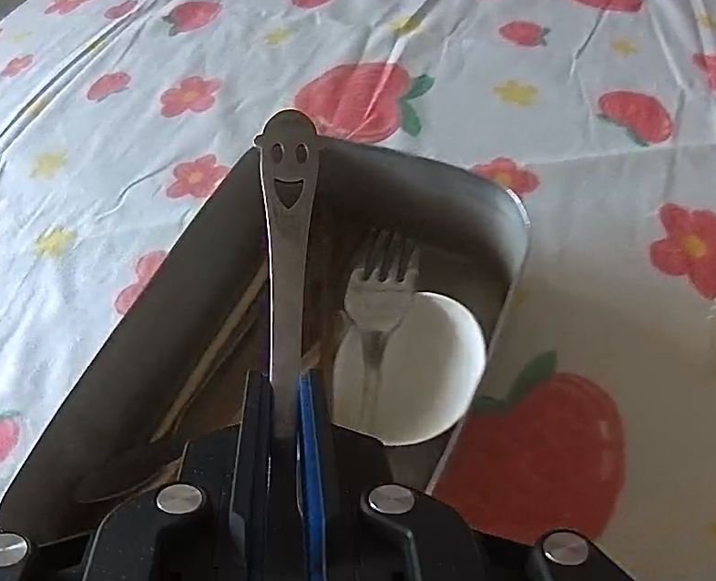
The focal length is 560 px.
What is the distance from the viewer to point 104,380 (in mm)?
184

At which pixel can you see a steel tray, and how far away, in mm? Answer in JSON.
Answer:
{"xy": [506, 221], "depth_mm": 210}

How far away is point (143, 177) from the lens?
30.5 centimetres

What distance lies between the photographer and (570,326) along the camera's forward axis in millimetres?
231

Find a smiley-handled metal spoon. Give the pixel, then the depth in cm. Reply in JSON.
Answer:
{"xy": [287, 203], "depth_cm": 14.9}

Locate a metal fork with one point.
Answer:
(383, 280)

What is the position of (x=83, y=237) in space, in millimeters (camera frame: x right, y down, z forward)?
(-151, -28, 284)

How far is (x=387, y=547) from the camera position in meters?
0.08

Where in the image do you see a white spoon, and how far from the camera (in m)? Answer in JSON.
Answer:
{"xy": [424, 367], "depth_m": 0.202}

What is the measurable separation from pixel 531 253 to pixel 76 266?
0.758ft

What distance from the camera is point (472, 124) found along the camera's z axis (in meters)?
0.30

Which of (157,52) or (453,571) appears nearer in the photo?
(453,571)

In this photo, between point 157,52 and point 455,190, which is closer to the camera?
point 455,190

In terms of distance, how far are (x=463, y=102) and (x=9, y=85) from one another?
0.38 metres

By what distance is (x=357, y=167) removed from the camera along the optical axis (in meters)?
0.23

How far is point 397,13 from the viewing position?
0.38 m

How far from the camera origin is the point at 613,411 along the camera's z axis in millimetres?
209

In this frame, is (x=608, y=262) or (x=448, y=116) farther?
(x=448, y=116)

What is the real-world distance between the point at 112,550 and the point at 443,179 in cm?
18.4

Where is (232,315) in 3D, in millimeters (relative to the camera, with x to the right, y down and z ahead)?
(-55, 11, 243)

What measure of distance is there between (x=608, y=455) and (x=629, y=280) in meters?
0.08
